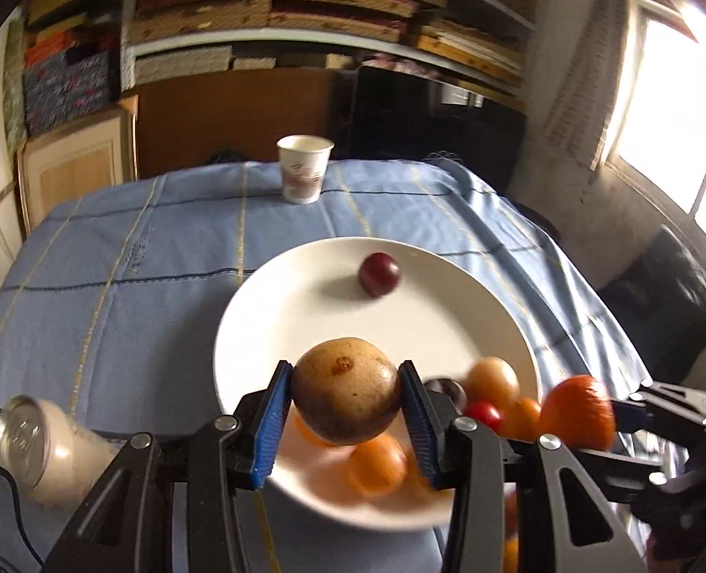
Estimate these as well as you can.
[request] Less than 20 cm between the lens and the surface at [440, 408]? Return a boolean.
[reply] true
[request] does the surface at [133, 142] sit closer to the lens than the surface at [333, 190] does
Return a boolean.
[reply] false
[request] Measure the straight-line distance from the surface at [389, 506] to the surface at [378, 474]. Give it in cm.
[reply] 2.8 cm
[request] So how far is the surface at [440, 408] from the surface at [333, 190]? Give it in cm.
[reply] 39.9 cm
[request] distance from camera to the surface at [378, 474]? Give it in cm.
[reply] 12.9 cm
